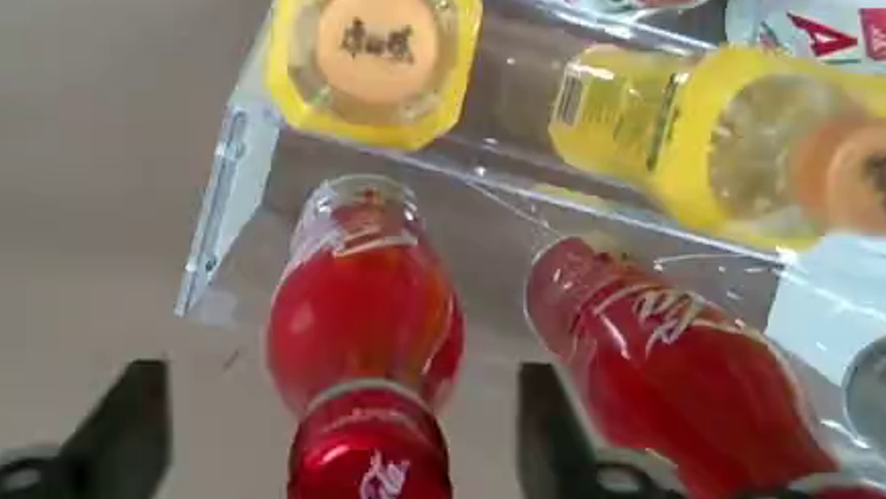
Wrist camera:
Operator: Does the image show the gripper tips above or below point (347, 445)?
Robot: above
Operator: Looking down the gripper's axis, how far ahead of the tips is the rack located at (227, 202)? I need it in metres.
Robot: 0.126
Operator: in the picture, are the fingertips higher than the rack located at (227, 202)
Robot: no
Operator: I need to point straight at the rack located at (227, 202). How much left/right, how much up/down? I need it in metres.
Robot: 0.051 left; 0.010 up
